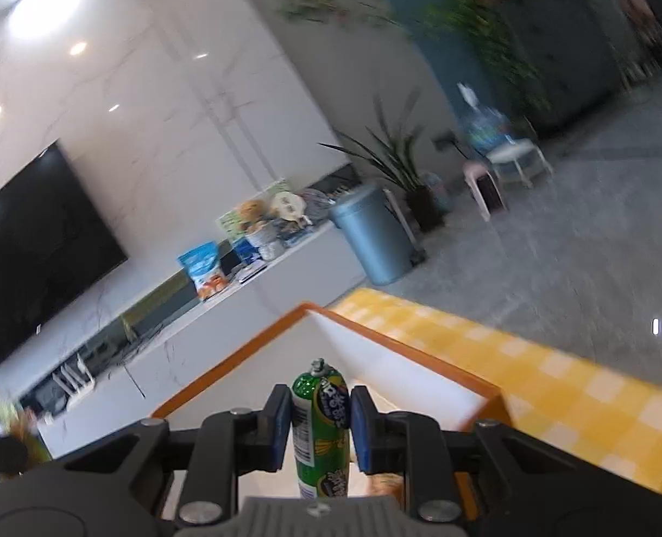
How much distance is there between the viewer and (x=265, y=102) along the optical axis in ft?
6.183

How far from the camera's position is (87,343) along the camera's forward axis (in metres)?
1.731

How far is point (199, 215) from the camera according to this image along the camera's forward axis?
1.846 meters

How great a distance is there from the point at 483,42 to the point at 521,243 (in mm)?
1472

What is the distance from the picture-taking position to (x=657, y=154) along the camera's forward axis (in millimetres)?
1325

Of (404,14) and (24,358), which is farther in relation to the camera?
(404,14)

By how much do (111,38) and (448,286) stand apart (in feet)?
6.408

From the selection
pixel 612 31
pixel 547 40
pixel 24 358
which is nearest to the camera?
pixel 24 358

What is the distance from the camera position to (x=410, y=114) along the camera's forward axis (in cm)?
213.4

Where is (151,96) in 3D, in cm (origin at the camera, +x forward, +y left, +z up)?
(170.2, 84.8, 84.0)

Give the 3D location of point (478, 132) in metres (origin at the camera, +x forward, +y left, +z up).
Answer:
(2.068, -0.809, 0.760)

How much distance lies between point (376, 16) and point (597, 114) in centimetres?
161.4

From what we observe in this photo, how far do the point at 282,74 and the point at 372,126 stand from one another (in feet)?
1.788

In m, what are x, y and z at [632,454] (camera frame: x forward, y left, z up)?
(0.200, -0.208, -0.122)

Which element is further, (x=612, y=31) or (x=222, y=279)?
(x=612, y=31)

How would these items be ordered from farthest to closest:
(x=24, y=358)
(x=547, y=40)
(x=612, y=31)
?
1. (x=612, y=31)
2. (x=547, y=40)
3. (x=24, y=358)

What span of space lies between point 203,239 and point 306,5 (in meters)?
1.388

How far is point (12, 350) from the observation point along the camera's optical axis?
5.019ft

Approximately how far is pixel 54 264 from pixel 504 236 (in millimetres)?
1955

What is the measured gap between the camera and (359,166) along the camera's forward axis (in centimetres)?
207.3

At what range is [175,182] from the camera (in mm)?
1791

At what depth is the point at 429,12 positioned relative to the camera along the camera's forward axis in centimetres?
197.4

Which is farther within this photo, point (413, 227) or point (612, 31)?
point (612, 31)
